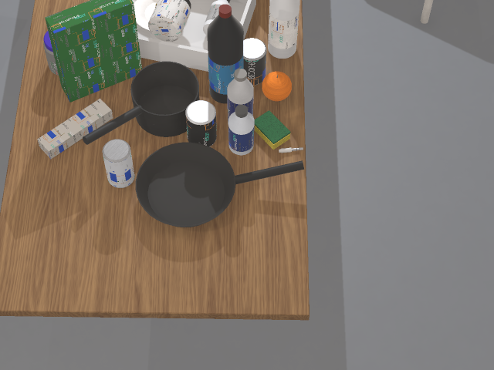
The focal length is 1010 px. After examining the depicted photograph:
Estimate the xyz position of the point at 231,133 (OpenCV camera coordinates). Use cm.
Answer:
(-3.8, -12.5, 245.7)

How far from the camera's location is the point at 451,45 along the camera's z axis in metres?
3.604

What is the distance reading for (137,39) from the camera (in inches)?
99.68

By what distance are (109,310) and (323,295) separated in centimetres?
95.9

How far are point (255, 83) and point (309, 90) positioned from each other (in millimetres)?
892

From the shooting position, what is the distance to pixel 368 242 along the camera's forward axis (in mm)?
3174

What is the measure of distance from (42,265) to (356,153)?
134.0 cm

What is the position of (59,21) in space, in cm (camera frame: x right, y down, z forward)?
(-44.2, -38.7, 238.7)

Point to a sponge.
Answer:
(271, 129)

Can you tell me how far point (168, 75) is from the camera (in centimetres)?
259.0

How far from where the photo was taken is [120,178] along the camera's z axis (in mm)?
2419

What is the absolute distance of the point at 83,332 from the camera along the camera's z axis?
3.003 meters

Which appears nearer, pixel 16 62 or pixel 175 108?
pixel 175 108

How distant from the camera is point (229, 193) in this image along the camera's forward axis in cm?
242.1

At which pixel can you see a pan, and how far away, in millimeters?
(192, 183), 2464 millimeters

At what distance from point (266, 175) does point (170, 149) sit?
0.251m

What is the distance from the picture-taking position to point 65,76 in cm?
250.9

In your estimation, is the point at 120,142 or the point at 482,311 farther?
the point at 482,311
